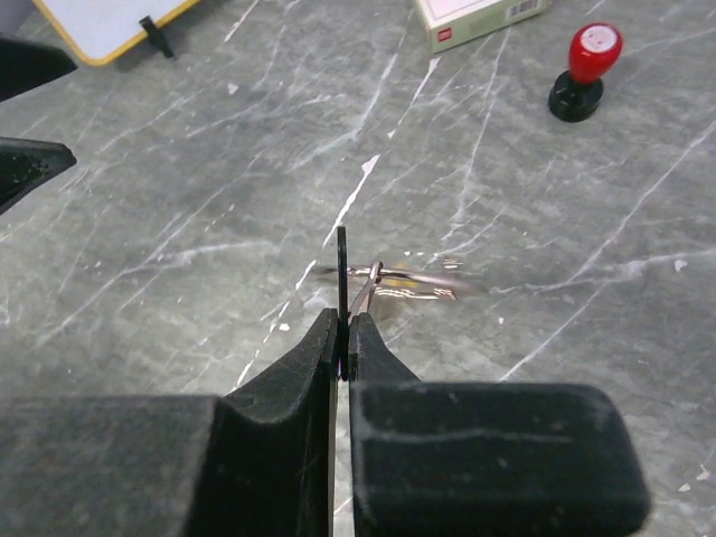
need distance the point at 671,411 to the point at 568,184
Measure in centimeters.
~18.6 centimeters
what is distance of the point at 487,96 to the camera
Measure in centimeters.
40.0 centimeters.
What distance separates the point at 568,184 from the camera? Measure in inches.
I'd estimate 14.3 inches.
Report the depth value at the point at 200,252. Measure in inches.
About 16.1 inches from the camera.
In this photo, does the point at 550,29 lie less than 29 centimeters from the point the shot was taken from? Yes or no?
No.
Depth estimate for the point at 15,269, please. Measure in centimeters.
It's about 44.1 centimeters away.
